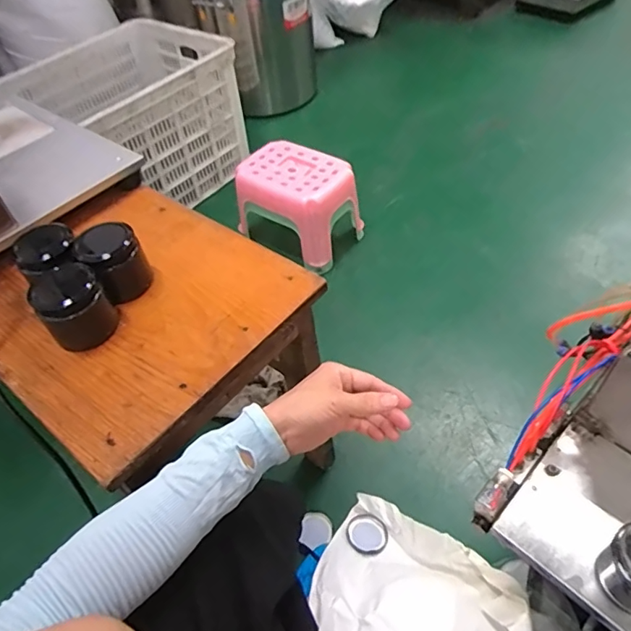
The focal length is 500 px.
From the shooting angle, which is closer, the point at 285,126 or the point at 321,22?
the point at 285,126

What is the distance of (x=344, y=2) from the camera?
1921mm

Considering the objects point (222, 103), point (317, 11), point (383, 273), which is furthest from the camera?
point (317, 11)

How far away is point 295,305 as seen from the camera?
0.54 metres

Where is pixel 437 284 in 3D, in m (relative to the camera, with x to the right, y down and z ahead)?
(0.284, -0.072, 1.169)

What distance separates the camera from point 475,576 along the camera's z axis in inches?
28.48

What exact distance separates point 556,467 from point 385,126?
132.7cm

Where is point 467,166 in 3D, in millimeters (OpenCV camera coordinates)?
(442, -431, 1455)

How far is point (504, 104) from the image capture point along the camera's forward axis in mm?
1735

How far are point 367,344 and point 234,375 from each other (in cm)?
58.6

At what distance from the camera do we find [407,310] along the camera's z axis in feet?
3.68

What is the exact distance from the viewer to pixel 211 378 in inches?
18.95

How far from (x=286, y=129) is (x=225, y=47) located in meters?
0.40

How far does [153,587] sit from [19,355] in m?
0.29

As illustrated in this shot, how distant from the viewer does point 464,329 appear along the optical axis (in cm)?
108.4

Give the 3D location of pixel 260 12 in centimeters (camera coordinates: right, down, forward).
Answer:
(-16.8, -91.7, 151.9)

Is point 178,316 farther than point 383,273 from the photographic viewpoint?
No

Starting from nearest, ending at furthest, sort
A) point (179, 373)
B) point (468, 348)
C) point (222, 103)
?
1. point (179, 373)
2. point (468, 348)
3. point (222, 103)

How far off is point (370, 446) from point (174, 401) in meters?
0.55

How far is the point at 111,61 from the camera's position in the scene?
1487 millimetres

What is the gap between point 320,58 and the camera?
2.01 metres

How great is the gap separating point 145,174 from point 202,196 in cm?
20.4

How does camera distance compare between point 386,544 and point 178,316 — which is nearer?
point 178,316
